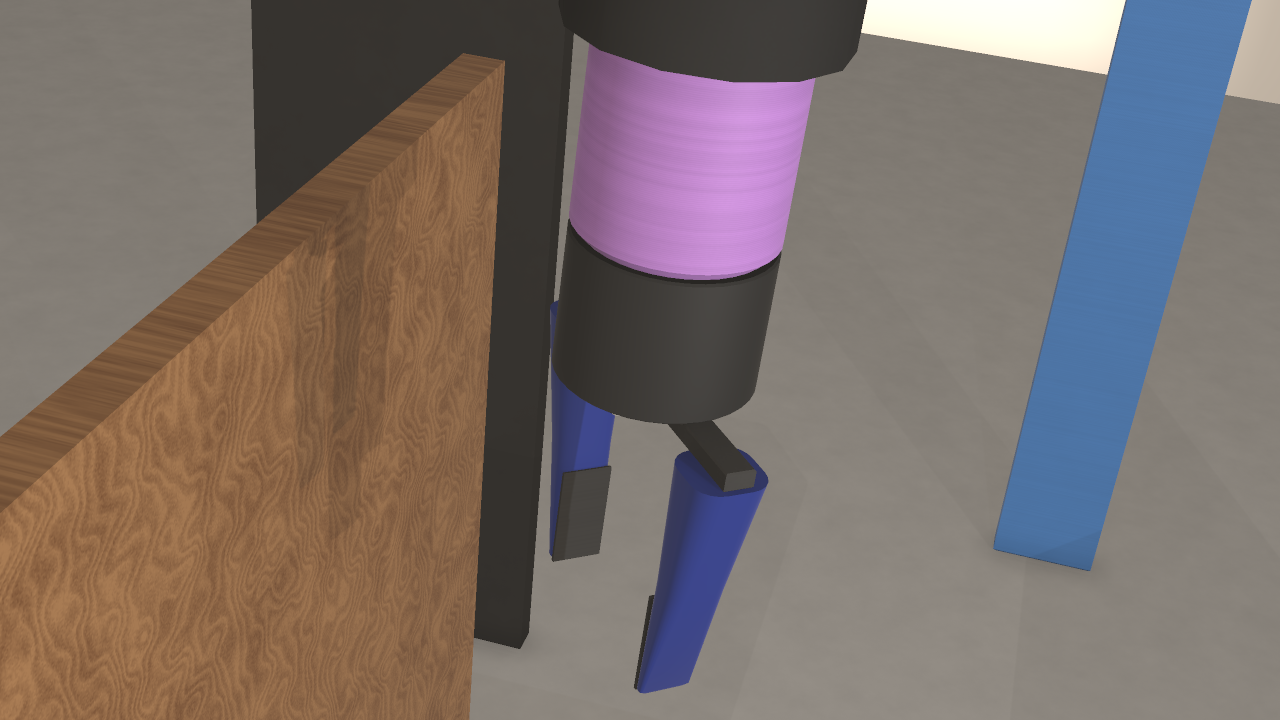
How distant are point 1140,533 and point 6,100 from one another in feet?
7.92

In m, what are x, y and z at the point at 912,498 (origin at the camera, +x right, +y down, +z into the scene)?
(0.399, 0.203, 2.380)

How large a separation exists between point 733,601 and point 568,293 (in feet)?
5.63

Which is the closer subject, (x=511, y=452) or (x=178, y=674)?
(x=178, y=674)

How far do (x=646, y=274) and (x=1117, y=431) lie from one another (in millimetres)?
1835

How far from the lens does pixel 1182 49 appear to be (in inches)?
74.97

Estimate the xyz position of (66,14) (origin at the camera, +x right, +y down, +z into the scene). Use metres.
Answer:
(-1.366, -0.823, 3.870)

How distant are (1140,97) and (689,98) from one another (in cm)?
166.7

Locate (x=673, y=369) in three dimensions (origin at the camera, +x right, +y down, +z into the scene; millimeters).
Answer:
(9, 3, 440)

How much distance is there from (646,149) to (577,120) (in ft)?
10.51

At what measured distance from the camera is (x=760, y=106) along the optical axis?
406 mm

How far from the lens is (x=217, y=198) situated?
10.023 ft

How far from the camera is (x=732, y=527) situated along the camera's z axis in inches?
17.50

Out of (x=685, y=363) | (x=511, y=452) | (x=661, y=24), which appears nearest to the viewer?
(x=661, y=24)

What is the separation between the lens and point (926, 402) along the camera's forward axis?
2.63m

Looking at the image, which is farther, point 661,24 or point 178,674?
point 178,674

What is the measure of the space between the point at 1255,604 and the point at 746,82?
2.04 meters

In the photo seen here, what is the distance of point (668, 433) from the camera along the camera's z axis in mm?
2475

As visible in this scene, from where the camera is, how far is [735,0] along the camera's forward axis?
0.38 metres

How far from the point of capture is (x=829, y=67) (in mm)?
403

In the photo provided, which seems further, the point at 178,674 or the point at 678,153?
the point at 178,674

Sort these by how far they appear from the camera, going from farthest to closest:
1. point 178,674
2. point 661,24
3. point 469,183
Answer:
point 469,183 > point 178,674 > point 661,24

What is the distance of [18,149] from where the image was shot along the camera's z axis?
10.385ft
